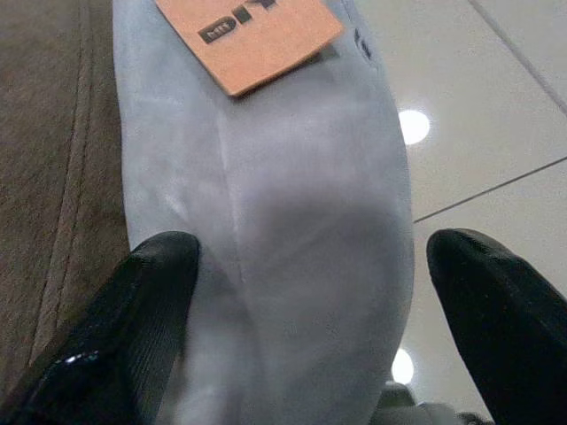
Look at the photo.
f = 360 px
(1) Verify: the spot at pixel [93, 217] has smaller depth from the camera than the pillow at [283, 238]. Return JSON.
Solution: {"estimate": false}
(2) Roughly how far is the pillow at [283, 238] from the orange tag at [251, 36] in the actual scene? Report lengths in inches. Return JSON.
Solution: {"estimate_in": 2.6}
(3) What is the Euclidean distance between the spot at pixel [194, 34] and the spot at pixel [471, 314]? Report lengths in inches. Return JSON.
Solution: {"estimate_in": 4.5}
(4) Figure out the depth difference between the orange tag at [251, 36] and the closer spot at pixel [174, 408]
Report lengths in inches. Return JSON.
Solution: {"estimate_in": 0.8}
